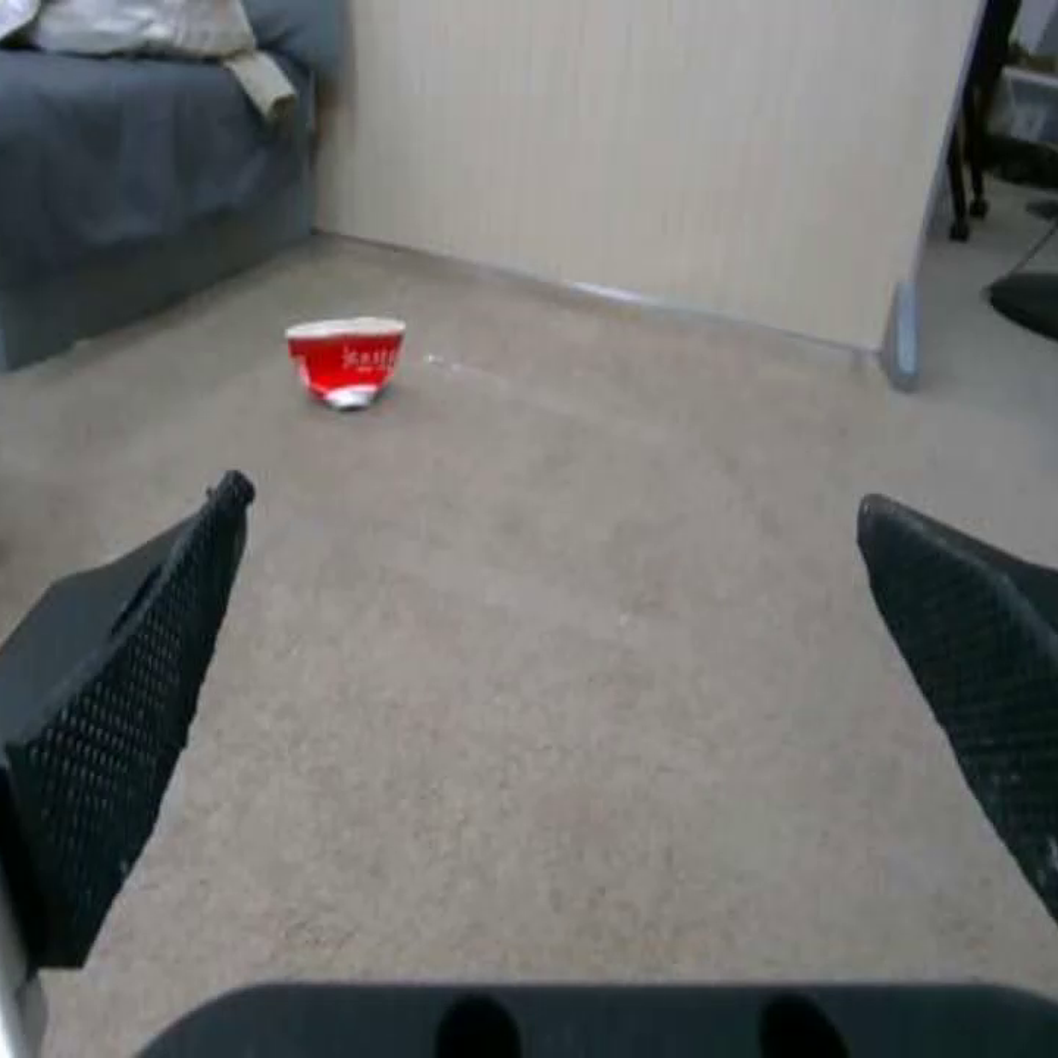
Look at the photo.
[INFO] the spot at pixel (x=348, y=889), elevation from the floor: 0.0 centimetres.
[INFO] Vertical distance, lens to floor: 38.4 centimetres.
